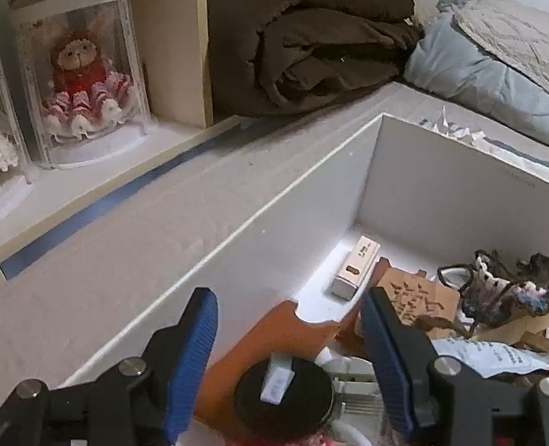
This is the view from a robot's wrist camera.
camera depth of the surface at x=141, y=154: 43.2 centimetres
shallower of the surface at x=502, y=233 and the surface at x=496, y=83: the surface at x=502, y=233
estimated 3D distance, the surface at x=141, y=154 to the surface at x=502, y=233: 40.9 centimetres
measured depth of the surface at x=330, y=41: 46.7 centimetres
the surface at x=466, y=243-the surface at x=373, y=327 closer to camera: the surface at x=373, y=327
